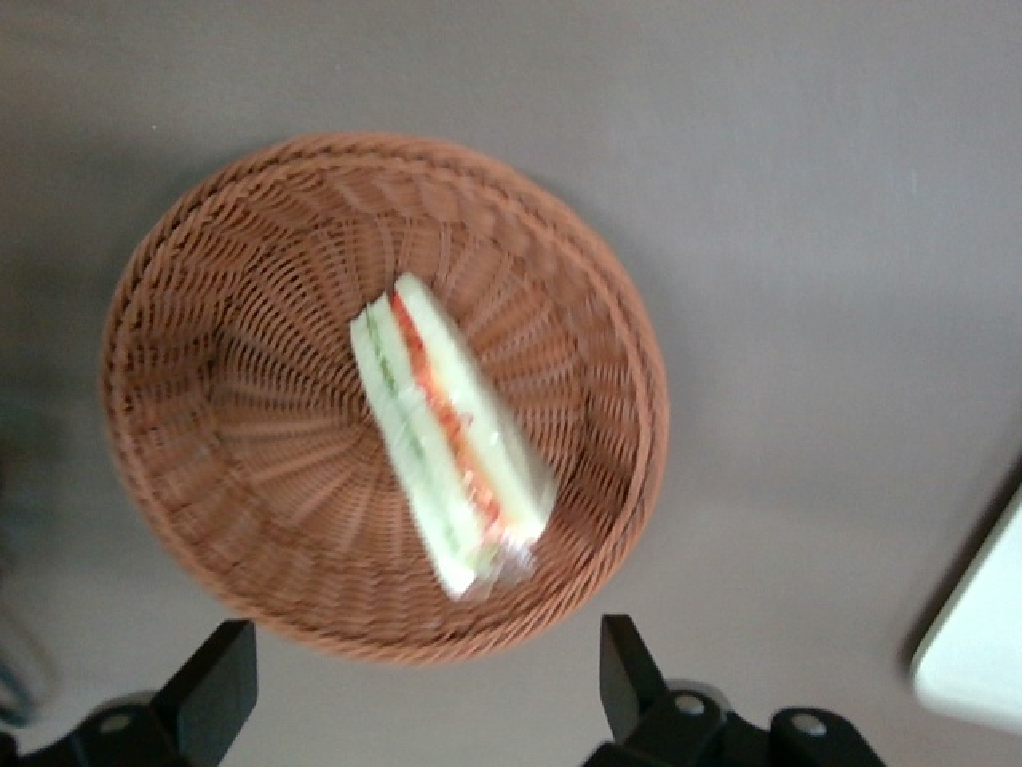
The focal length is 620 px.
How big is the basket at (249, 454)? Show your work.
Physical size ≈ 28.6 cm
Edge pixels: (104, 399), (666, 399)
Size in the image = 666 - 104 = 562 px
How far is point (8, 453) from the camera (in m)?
0.385
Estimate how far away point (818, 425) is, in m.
0.372
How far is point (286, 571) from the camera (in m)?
0.374
